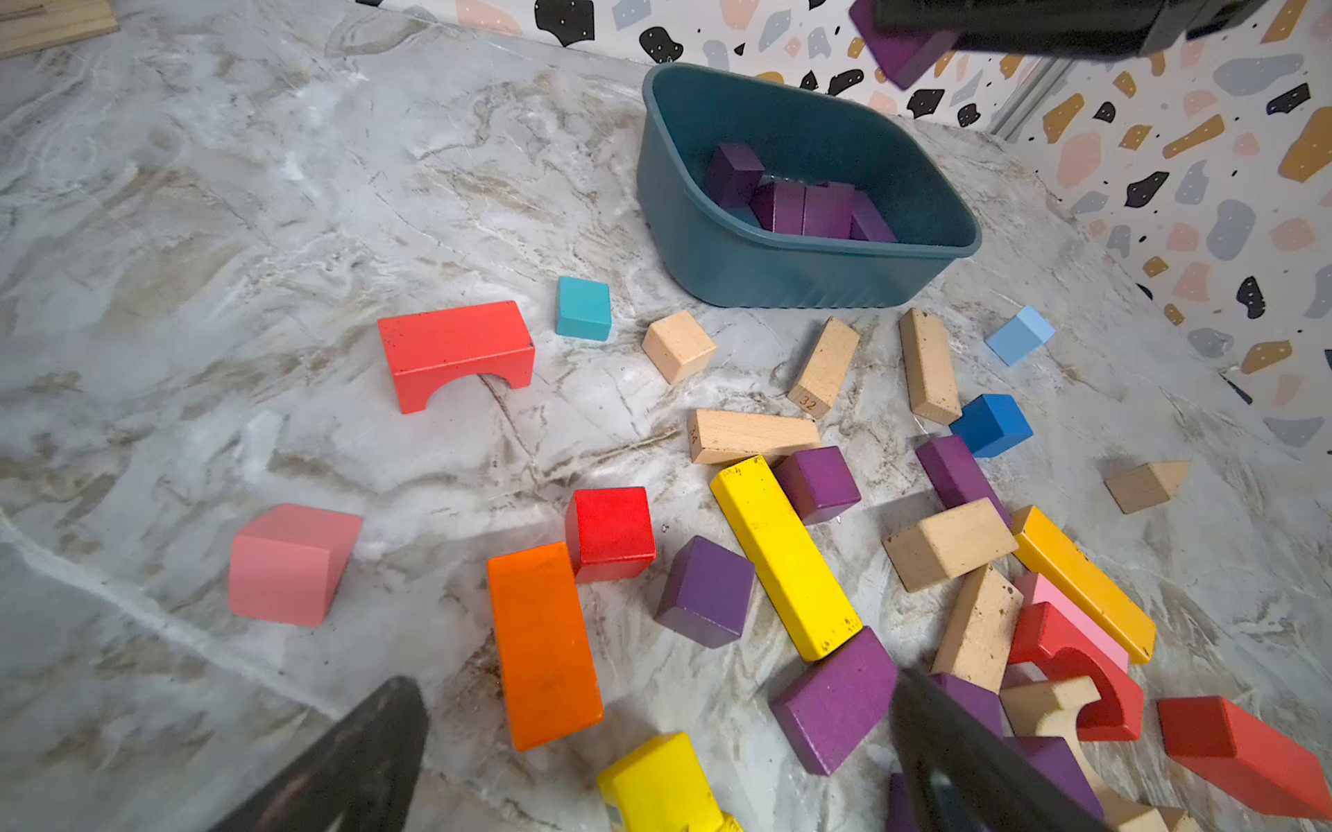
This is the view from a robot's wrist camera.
A horizontal scan of the image sees the purple brick at (x=830, y=708) before the pink bar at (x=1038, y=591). At which edge, right or left, does the scan finish? Right.
After exchanging the positions of the light blue cube at (x=1029, y=331) and the purple brick at (x=830, y=708), would the camera see the purple brick at (x=830, y=708) as the nearer of the two? No.
With a barrier placed midway between the pink bar and the purple brick at (x=830, y=708), which side of it in the image, right or left, would the arm reach to grab the pink bar? Right.
In a selfie-style mirrored version of this photo, is the light blue cube at (x=1029, y=331) on the left side? Yes.
If the light blue cube at (x=1029, y=331) and the purple brick at (x=830, y=708) swapped places, would the light blue cube at (x=1029, y=331) look bigger to the camera afterward? Yes.
